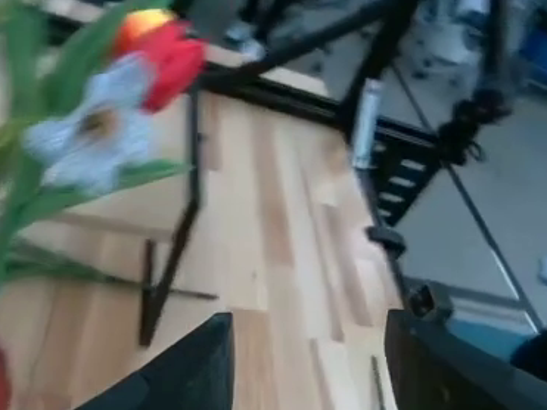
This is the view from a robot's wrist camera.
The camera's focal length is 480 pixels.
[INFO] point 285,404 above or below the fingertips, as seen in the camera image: Below
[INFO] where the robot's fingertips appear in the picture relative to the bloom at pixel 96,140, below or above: Below
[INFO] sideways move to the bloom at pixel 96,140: Left: 0.09m
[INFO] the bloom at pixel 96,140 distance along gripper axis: 0.14m
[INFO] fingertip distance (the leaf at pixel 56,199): 0.19m
